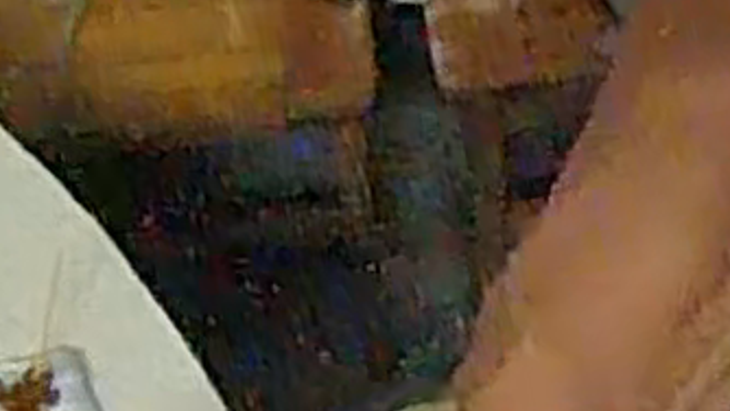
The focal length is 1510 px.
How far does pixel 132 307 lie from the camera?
0.549 m

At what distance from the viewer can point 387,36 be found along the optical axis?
1024mm

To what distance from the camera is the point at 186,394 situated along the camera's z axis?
530 mm

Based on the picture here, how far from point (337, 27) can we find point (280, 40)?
0.130 ft

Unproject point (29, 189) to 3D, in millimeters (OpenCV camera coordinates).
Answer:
(-131, -6, 586)

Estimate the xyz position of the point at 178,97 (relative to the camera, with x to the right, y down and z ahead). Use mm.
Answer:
(-125, -73, 1010)

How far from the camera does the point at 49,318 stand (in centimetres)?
55.3

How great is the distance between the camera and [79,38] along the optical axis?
41.11 inches

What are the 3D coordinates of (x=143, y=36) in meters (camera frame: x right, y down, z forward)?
(-0.154, -0.118, 1.045)

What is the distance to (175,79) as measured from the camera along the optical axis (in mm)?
1013

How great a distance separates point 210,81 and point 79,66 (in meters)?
0.101

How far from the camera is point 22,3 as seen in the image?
1.033 m

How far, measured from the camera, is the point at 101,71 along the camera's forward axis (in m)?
1.036

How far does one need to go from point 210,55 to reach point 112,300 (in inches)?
19.56

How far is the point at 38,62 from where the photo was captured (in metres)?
1.050
